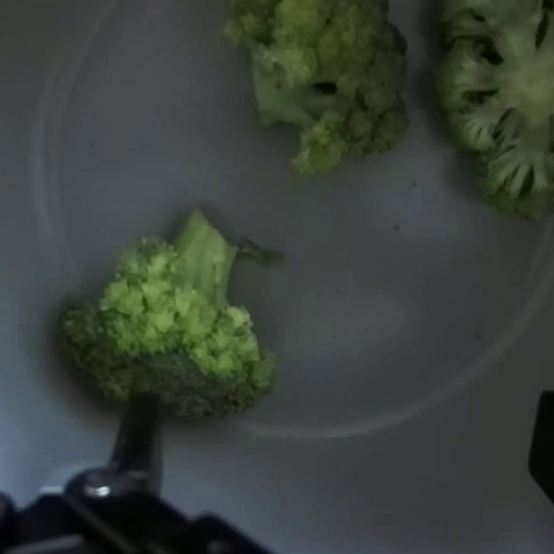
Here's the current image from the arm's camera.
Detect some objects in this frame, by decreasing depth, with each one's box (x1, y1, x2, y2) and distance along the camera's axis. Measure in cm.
green broccoli floret: [58, 212, 274, 418]; 17.9 cm
green broccoli floret: [225, 0, 408, 175]; 17.4 cm

